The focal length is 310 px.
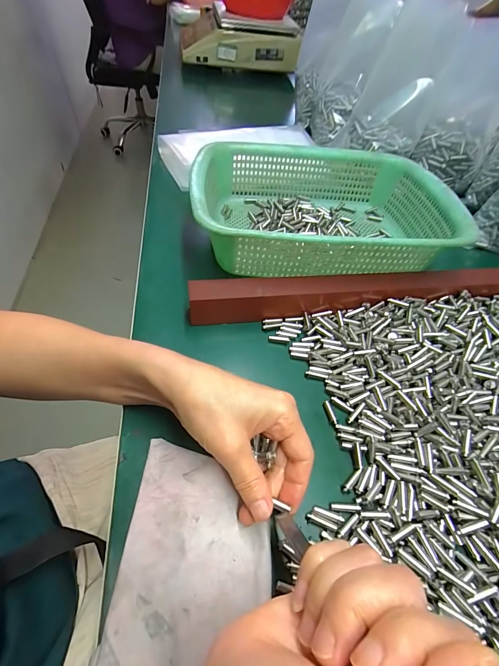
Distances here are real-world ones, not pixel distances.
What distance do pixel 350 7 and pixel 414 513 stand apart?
0.709 meters

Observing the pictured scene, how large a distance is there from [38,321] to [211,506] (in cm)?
20.6

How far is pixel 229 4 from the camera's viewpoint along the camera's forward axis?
806 mm

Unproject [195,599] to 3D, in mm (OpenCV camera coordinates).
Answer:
(-31, 156, 179)

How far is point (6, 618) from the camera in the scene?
0.766ft

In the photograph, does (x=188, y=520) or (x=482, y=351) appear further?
(x=482, y=351)

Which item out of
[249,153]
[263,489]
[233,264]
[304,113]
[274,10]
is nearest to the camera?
[263,489]

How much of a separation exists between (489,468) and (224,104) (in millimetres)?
1134

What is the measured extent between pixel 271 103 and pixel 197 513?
1.148m

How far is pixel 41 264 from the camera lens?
1749 mm

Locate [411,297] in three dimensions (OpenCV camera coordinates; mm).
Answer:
(173, -38, 328)

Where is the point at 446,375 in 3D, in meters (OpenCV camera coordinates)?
(0.180, 0.039, 0.280)

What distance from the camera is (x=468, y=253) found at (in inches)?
17.57

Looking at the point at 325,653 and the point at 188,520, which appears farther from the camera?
the point at 188,520

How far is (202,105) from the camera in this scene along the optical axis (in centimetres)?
96.6

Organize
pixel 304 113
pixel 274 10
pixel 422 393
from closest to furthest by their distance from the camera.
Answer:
pixel 422 393, pixel 304 113, pixel 274 10

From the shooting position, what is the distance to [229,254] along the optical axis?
315 mm

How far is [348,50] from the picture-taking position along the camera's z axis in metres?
0.524

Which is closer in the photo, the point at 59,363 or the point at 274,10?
the point at 59,363

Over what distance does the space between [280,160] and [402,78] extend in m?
0.205

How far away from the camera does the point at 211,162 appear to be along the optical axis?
395 mm

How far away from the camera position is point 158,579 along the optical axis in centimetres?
18.4

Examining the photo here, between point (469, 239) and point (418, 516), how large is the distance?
0.258 m
